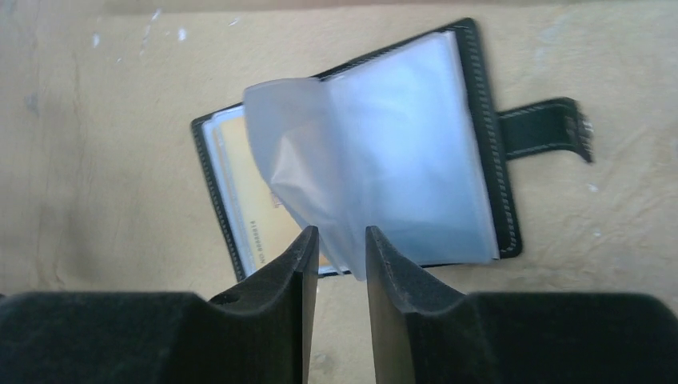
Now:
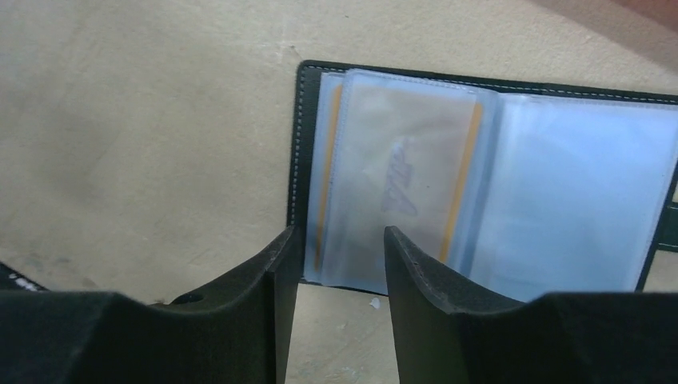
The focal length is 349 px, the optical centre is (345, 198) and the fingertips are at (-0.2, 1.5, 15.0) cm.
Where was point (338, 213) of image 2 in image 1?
[249, 217]
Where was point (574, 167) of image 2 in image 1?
[392, 117]
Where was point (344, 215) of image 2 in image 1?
[253, 219]
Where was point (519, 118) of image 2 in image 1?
[340, 96]
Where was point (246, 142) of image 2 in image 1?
[187, 192]
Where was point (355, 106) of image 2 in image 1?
[229, 137]
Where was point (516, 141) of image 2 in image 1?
[347, 114]
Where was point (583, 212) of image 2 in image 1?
[415, 152]
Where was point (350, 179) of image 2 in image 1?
[249, 190]
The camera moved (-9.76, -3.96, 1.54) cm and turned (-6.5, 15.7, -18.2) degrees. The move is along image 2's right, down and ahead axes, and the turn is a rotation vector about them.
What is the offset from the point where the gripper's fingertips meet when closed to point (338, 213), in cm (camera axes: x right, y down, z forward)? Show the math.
Same point in image 1: (249, 217)
Lens distortion: small
With the camera's turn undone = (249, 217) rotated by (6.5, -15.7, 18.2) degrees = (141, 126)
Parallax in x = 141 - 338 = -197 px
Pixels from centre = 141 - 345 = -204 px
Depth = (focal length * move right - pixels from centre * move ahead) / parallax = (349 * (-9.76) - (-204) * 1.54) / (-197) = (-3406.24 - (-314.16)) / (-197) = -3092.08 / (-197) = 15.7 cm
Right of the camera = (x - centre x) * depth / focal length = (338 - 345) * 15.7 / 349 = -0.3 cm
Down from the camera = (y - centre y) * depth / focal length = (213 - 198) * 15.7 / 349 = 0.7 cm
Offset = (right, down, depth) - fingertips = (-0.3, 0.7, 15.7) - (-0.2, 1.5, 15.0) = (-0.1, -0.8, 0.7) cm
Is that point where the fingertips would close? maybe
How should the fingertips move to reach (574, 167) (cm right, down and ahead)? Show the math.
Same point in image 1: (392, 117)
Lens distortion: small
With the camera's turn undone = (392, 117) rotated by (6.5, -15.7, 18.2) degrees = (327, 80)
Parallax in x = 327 - 574 = -247 px
Pixels from centre = 327 - 345 = -18 px
Depth = (focal length * move right - pixels from centre * move ahead) / parallax = (349 * (-9.76) - (-18) * 1.54) / (-247) = (-3406.24 - (-27.72)) / (-247) = -3378.52 / (-247) = 13.7 cm
Right of the camera = (x - centre x) * depth / focal length = (574 - 345) * 13.7 / 349 = 9.0 cm
Down from the camera = (y - centre y) * depth / focal length = (167 - 198) * 13.7 / 349 = -1.2 cm
Offset = (right, down, depth) - fingertips = (9.0, -1.2, 13.7) - (-0.2, 1.5, 15.0) = (9.2, -2.7, -1.3) cm
Is that point where the fingertips would close? no
